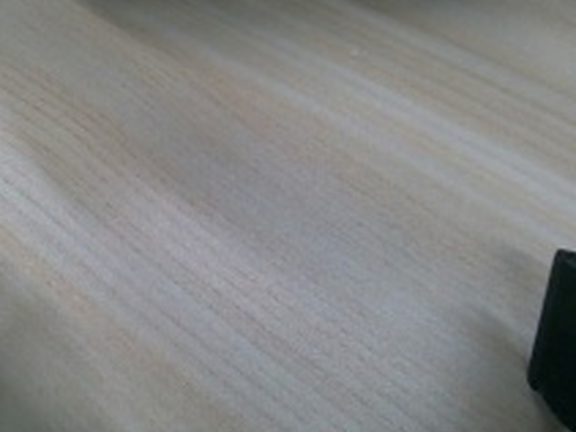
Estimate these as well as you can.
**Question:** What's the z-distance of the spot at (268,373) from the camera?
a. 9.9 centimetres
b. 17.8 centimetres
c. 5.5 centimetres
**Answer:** a

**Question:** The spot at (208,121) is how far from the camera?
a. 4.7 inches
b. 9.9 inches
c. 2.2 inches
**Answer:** a

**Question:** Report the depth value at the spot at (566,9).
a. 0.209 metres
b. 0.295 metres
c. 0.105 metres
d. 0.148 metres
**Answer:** d

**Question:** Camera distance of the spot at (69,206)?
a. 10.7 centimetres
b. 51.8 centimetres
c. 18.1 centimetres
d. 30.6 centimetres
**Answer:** a

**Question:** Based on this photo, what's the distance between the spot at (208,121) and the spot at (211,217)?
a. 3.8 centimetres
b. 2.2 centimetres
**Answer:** b

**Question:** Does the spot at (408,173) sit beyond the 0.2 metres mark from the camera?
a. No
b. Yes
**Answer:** a

